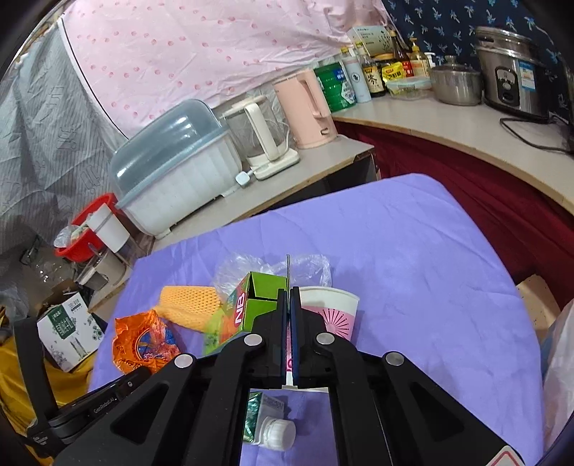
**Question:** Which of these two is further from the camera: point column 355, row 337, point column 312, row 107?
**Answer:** Point column 312, row 107 is deeper.

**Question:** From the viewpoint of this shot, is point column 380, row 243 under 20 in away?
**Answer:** Yep.

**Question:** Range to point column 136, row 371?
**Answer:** It's roughly 6.5 in from the lens.

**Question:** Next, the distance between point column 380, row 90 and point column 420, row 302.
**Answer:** Just about 33.5 in.

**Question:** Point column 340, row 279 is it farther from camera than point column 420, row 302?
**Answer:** Yep.

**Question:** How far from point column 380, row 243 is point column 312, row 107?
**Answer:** 20.1 in or so.

